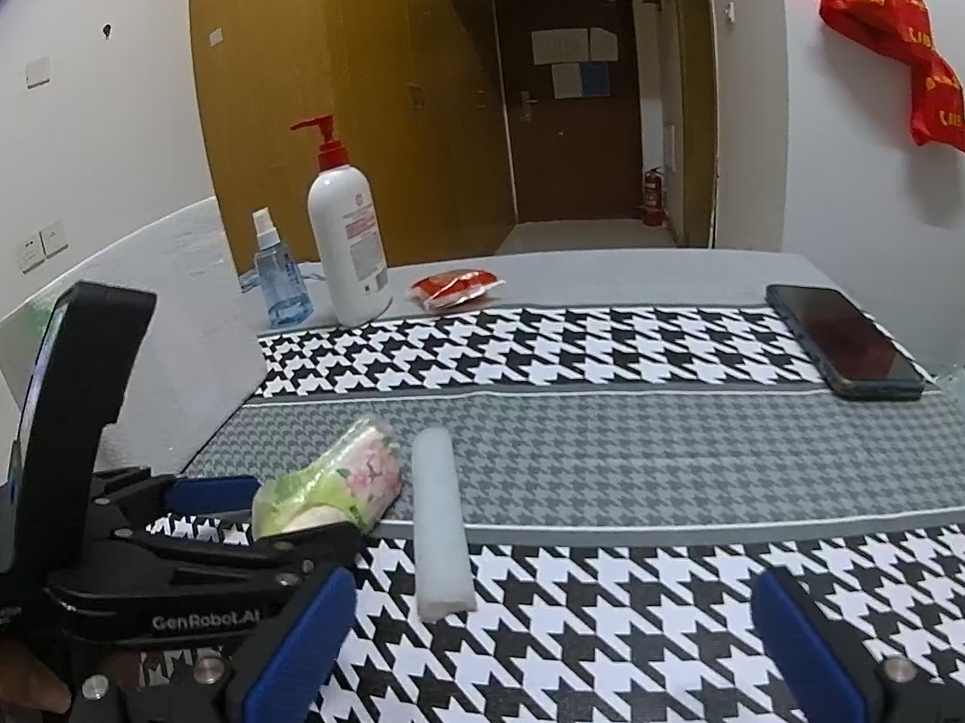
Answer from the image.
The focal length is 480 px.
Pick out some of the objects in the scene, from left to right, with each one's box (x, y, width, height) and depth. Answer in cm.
- blue spray bottle: [252, 208, 61, 119], 43.1 cm
- white pump bottle: [292, 115, 101, 212], 34.5 cm
- red snack packet: [411, 270, 93, 41], 39.0 cm
- white plastic tube: [411, 427, 66, 196], 17.4 cm
- red fire extinguisher: [643, 169, 22, 58], 333.0 cm
- black smartphone: [766, 285, 158, 115], 27.5 cm

